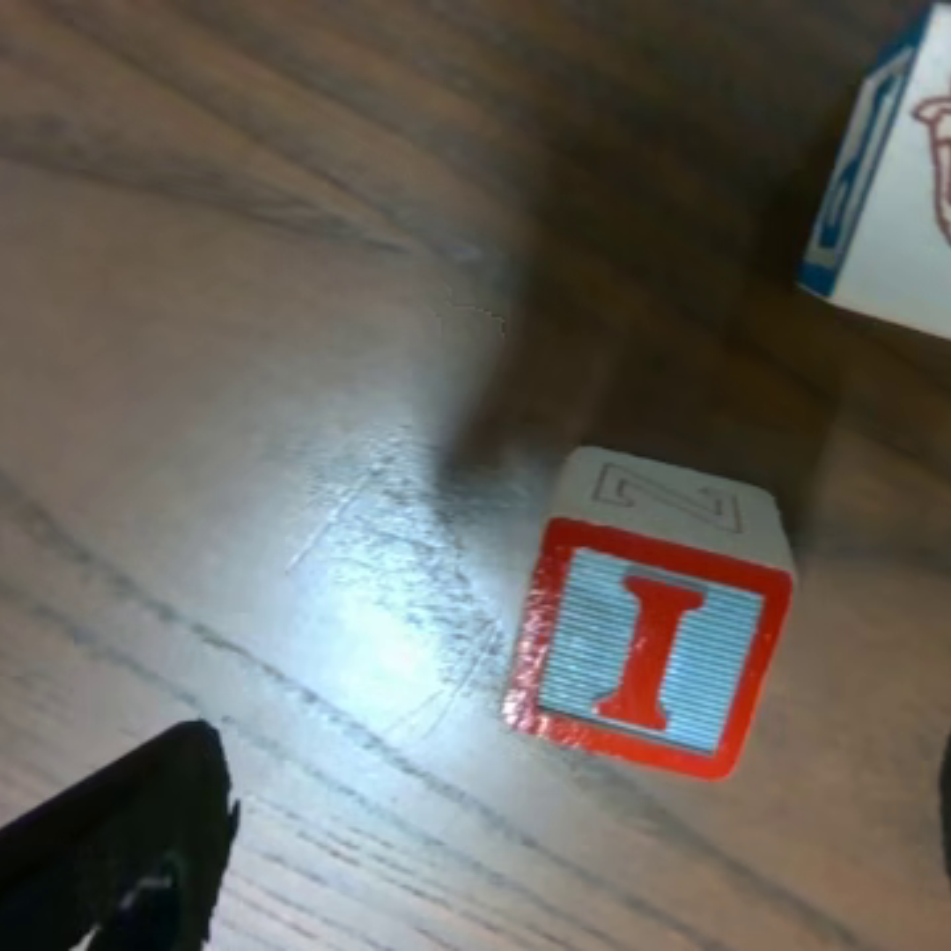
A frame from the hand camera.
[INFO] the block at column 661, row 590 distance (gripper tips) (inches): 0.9
